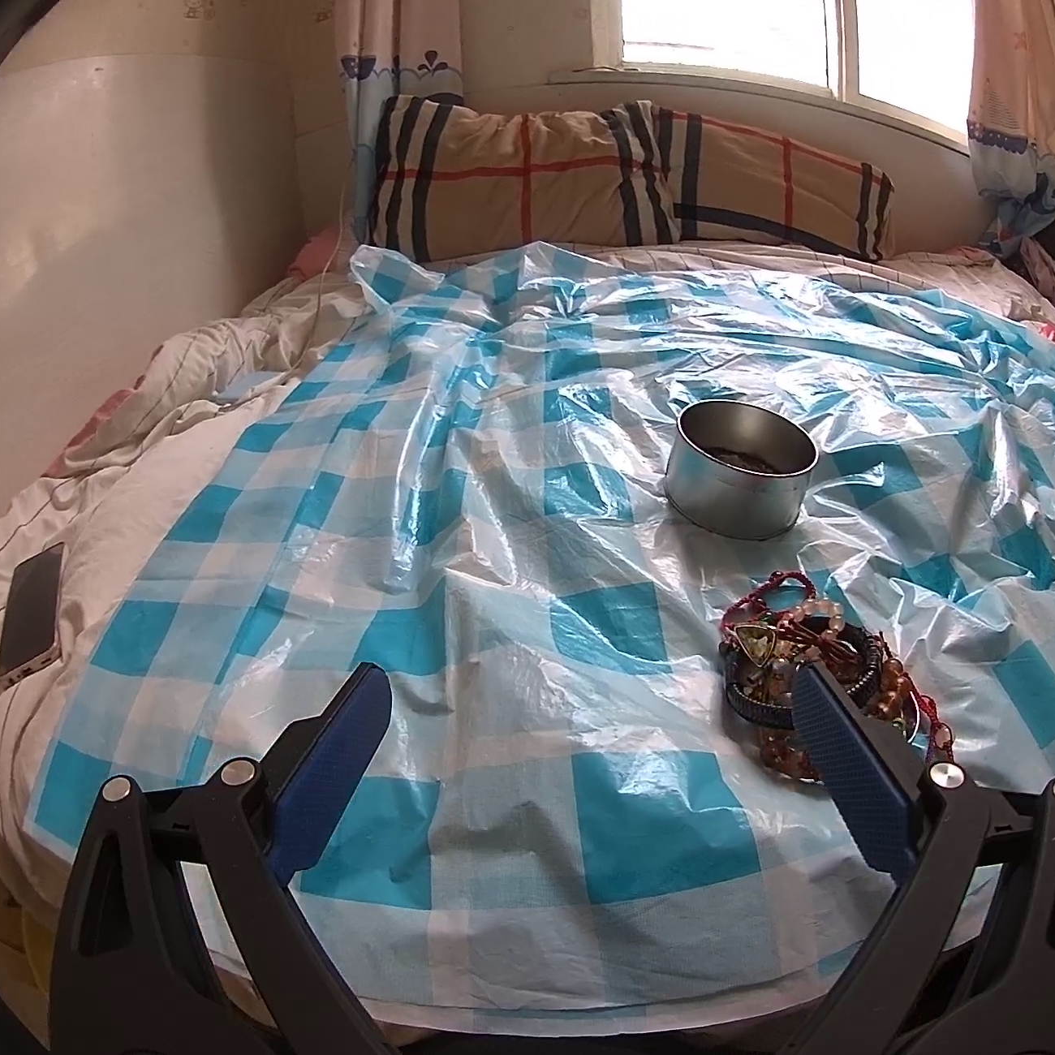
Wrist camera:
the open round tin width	9cm.
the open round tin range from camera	29cm.
